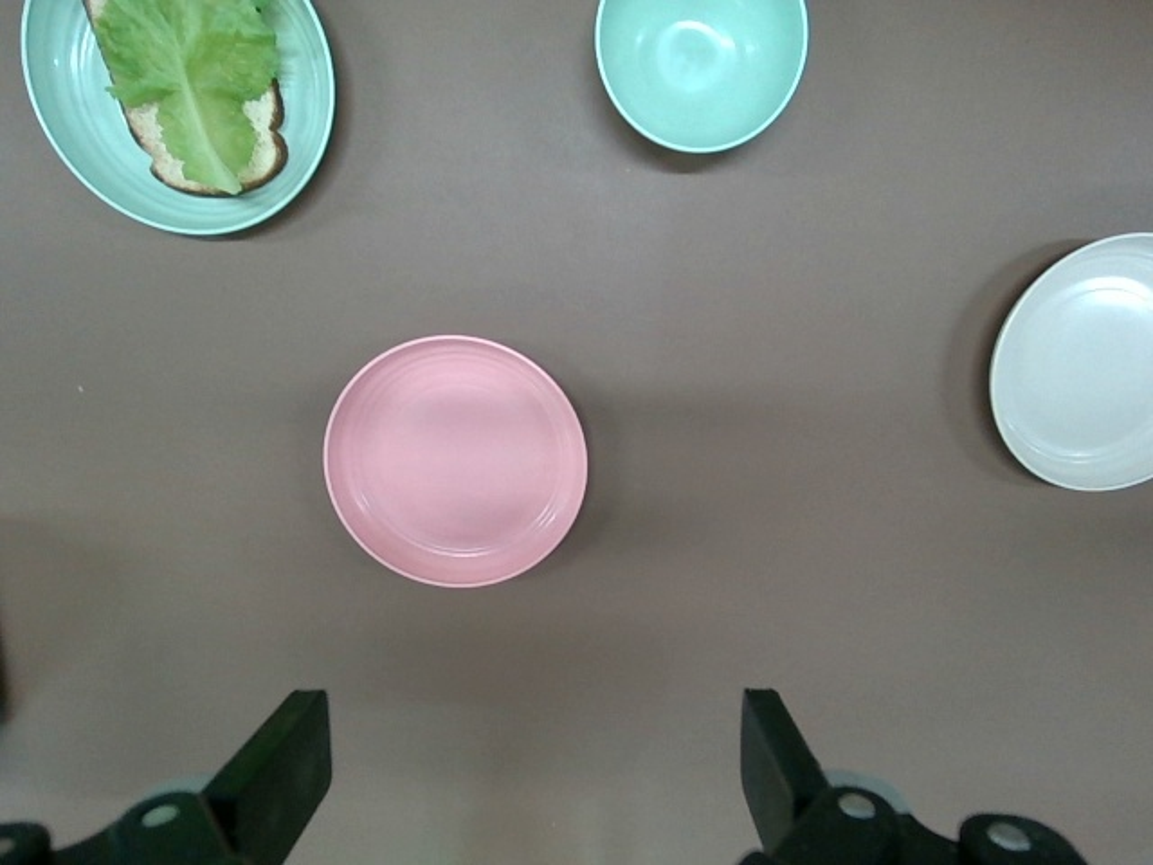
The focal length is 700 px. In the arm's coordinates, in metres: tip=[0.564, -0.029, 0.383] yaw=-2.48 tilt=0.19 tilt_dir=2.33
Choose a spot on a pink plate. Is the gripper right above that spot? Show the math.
Pink plate: at (454, 442)
Where the gripper would land: (557, 391)
Gap right in the image: about -0.082 m
Gap up in the image: about -0.042 m
Image right, in the arm's axes = (cos(yaw), sin(yaw)) = (cos(-2.48), sin(-2.48)) = (-0.789, -0.614)
Image up, in the arm's axes = (-sin(yaw), cos(yaw)) = (0.614, -0.789)
Move = gap right * image right + gap up * image up = -0.082 * (-0.789, -0.614) + (-0.042) * (0.614, -0.789) = (0.039, 0.083) m
Target = tip + move = (0.564, -0.029) + (0.039, 0.083) = (0.603, 0.054) m
Length of the move = sqrt(0.039^2 + 0.083^2) = 0.092 m
Lined up (within 0.02 m)? 0.092 >= 0.02, so no
